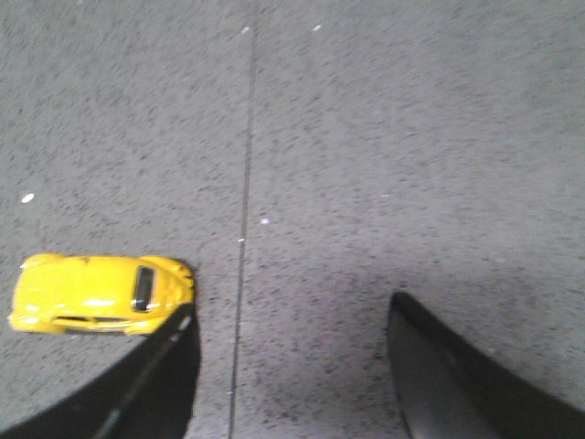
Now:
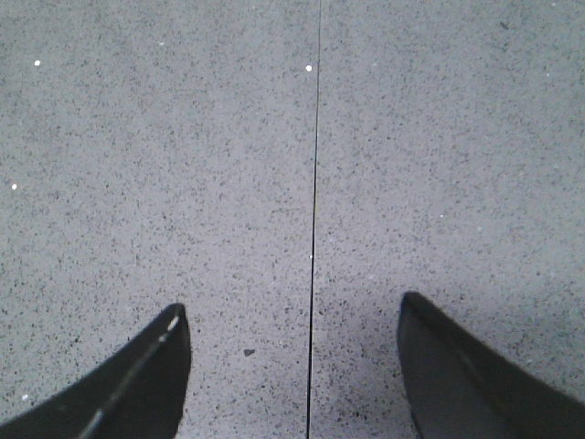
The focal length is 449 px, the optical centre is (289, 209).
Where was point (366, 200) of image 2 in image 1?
[305, 178]
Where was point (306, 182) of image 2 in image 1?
[239, 157]
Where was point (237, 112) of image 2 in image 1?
[163, 76]
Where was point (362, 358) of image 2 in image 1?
[293, 354]
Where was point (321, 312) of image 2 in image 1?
[250, 302]
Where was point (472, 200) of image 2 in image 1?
[418, 178]
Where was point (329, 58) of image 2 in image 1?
[269, 19]
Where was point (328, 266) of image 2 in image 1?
[259, 251]
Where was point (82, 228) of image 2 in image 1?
out of view
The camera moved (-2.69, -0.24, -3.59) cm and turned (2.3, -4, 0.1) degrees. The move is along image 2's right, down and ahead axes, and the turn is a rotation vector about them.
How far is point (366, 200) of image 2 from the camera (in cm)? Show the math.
Match in image 1: (305, 178)
Lens distortion: small
Corrected for the turn = (305, 178) rotated by (-2.3, 4, -0.1) degrees = (336, 196)
Shift in x = 336 - 366 = -30 px
Pixels from centre = 336 - 289 = 47 px
Depth = (focal length * move right - pixels from centre * move ahead) / shift = (449 * (-2.69) - 47 * (-3.59)) / (-30) = (-1207.81 - (-168.73)) / (-30) = -1039.08 / (-30) = 34.6 cm
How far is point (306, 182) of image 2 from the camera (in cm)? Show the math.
Match in image 1: (239, 157)
Lens distortion: small
Corrected for the turn = (239, 157) rotated by (-2.3, 4, -0.1) degrees = (271, 175)
Shift in x = 271 - 306 = -35 px
Pixels from centre = 271 - 289 = -18 px
Depth = (focal length * move right - pixels from centre * move ahead) / shift = (449 * (-2.69) - (-18) * (-3.59)) / (-35) = (-1207.81 - 64.62) / (-35) = -1272.43 / (-35) = 36.4 cm
